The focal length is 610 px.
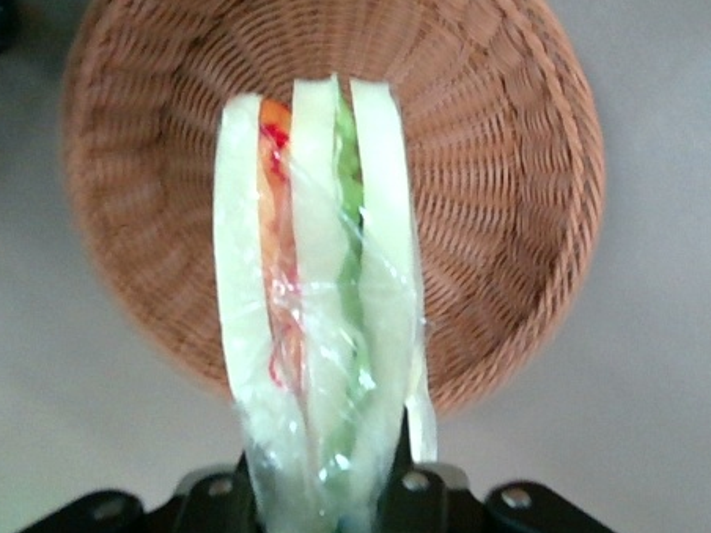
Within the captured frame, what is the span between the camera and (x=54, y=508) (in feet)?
1.765

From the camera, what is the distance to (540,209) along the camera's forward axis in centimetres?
32.4

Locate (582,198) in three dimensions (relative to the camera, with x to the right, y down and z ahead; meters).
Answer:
(0.113, -0.034, 0.293)

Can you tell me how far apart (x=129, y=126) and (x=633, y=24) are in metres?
0.288

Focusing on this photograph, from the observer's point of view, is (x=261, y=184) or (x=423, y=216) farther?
(x=423, y=216)

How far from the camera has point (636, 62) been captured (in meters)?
0.311

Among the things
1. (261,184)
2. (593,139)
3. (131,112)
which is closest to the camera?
(261,184)

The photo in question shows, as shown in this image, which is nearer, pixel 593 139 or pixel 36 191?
pixel 593 139

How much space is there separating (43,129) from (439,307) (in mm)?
280

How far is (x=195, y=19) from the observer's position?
339 mm

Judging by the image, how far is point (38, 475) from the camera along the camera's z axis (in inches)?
20.79

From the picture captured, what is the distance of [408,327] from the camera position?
0.138m

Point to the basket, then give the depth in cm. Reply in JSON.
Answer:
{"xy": [510, 148], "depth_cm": 33.4}

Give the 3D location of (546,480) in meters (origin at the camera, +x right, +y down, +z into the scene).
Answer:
(0.134, 0.149, 0.423)

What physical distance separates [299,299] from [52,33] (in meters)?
0.336

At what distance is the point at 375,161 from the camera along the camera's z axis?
141mm

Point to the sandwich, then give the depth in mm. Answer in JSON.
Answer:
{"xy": [316, 304], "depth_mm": 135}

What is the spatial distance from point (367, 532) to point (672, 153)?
28.7 centimetres

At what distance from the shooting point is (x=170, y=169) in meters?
0.384
